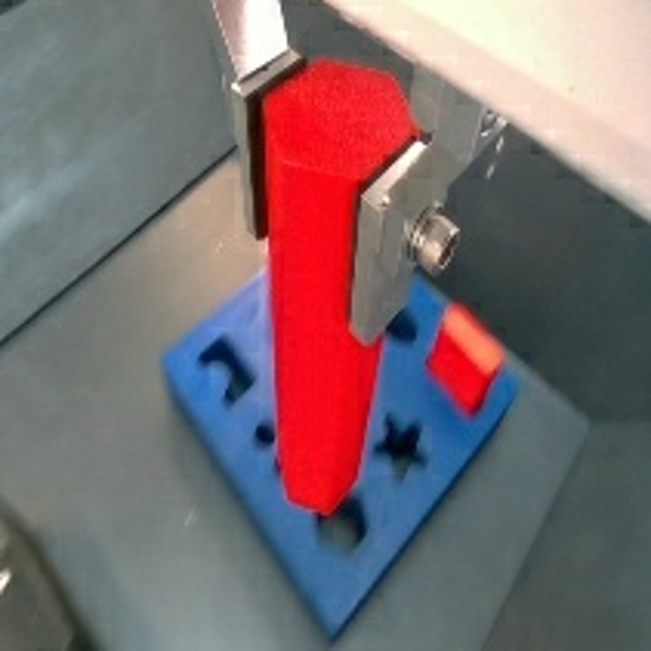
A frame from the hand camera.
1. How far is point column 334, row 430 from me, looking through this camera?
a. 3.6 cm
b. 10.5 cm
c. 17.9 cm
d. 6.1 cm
c
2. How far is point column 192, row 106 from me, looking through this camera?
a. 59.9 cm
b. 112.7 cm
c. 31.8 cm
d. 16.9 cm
a
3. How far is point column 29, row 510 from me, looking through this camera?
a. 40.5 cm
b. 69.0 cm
a
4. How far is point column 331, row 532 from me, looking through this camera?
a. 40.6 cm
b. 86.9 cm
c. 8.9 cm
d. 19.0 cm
a
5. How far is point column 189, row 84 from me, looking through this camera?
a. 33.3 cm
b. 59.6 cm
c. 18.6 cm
b
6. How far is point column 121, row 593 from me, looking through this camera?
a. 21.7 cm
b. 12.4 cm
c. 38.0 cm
c
